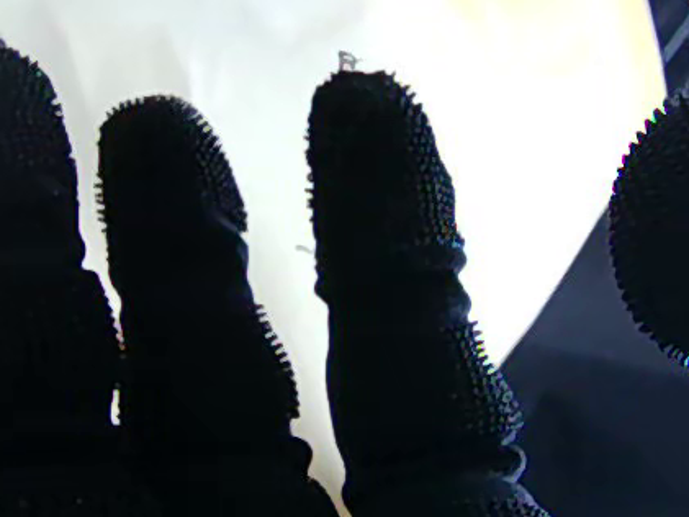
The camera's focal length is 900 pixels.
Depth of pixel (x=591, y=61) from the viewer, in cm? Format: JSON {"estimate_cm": 129.4}
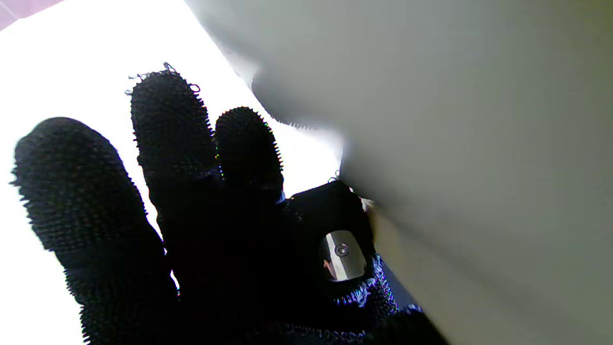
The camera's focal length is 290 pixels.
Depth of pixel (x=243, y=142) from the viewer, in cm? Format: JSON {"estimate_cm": 9.8}
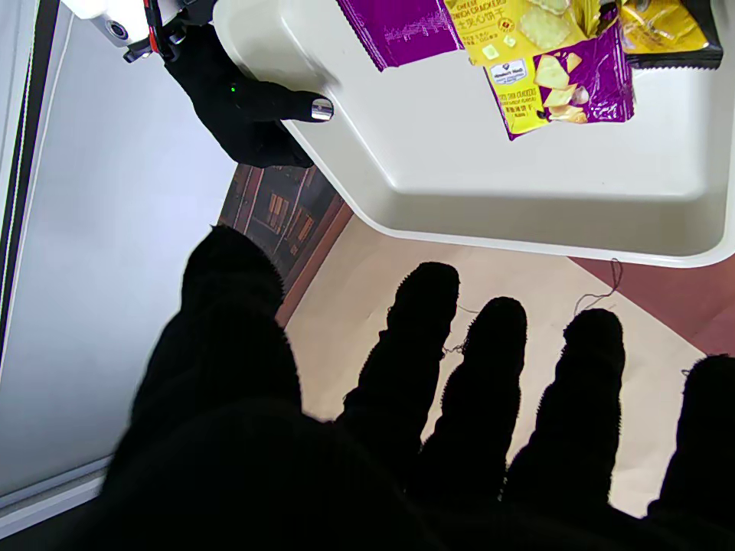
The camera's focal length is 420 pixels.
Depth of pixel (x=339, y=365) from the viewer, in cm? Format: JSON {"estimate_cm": 112.4}
